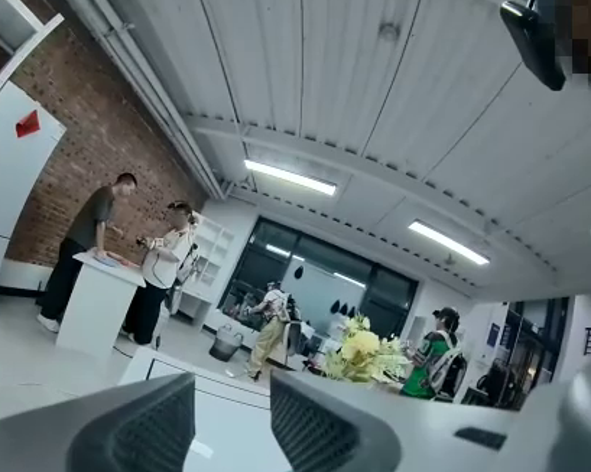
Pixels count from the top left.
pixel of the brick wall: (104, 150)
